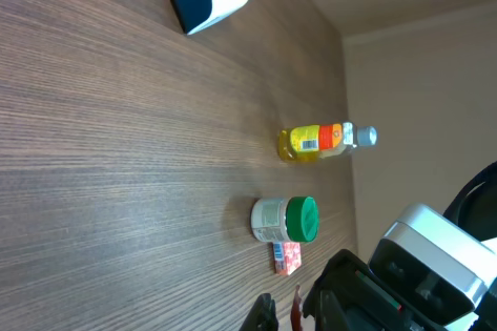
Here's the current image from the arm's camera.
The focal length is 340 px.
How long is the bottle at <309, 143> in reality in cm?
16.3 cm or so.
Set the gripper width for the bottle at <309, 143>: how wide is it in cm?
Roughly 5.3 cm.
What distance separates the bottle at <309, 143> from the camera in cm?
Looks like 56.0 cm.
